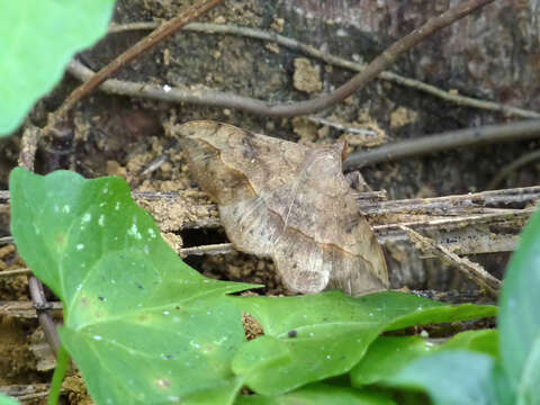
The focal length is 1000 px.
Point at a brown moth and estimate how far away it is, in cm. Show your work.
Position in the image: (286, 206)
Edges: (182, 125), (387, 287)
Size in the image = √((387 − 182)² + (287 − 125)²) = 261 px
Actual size ≈ 4.9 cm
Distance = focal length × actual size ÷ size in the image = 1000 × 4.9 ÷ 261 = 18.8 cm
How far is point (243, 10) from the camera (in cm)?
22.4
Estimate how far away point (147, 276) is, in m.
0.167
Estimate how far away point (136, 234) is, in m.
0.170
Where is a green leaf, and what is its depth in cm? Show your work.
Position in the image: (330, 332)
Edges: (235, 357), (494, 307)
Size in the image = √((494 − 235)² + (357 − 307)²) = 264 px
Actual size ≈ 4.4 cm
Distance = focal length × actual size ÷ size in the image = 1000 × 4.4 ÷ 264 = 16.7 cm
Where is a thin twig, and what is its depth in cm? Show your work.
Position in the image: (458, 262)
Edges: (399, 226), (500, 289)
Size in the image = √((500 − 399)² + (289 − 226)²) = 119 px
Actual size ≈ 2.2 cm
Distance = focal length × actual size ÷ size in the image = 1000 × 2.2 ÷ 119 = 18.5 cm
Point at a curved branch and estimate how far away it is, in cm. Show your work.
Position in the image: (335, 63)
Edges: (113, 26), (538, 114)
Size in the image = √((538 − 113)² + (114 − 26)²) = 434 px
Actual size ≈ 10.1 cm
Distance = focal length × actual size ÷ size in the image = 1000 × 10.1 ÷ 434 = 23.3 cm
